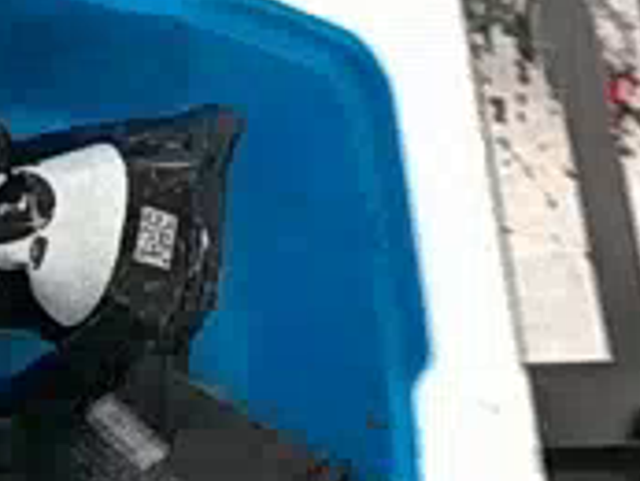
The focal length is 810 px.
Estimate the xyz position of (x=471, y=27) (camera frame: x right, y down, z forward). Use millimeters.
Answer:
(383, -545, 2062)

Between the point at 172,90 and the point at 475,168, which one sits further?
the point at 475,168

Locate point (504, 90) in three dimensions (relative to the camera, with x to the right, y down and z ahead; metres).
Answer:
(0.476, -0.391, 2.106)

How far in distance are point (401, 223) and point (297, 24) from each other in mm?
77

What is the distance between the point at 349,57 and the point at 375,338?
99 millimetres

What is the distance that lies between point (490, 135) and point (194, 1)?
182.1 cm

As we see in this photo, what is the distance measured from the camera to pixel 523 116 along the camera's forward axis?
2.13 meters

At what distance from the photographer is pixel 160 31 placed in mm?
246

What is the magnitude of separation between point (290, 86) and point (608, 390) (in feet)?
6.63

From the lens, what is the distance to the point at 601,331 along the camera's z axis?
2.16m

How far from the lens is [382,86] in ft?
0.95

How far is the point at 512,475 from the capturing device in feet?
1.38

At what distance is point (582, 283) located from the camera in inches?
84.39

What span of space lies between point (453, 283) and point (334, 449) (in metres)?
0.17

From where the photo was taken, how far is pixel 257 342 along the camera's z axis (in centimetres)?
29.6

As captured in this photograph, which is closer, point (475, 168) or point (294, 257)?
point (294, 257)

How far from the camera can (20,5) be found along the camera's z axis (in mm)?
221

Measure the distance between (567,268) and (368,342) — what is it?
6.353ft

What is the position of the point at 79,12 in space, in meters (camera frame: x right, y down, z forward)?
(-0.071, -0.067, 0.229)

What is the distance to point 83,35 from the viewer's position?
0.24 m
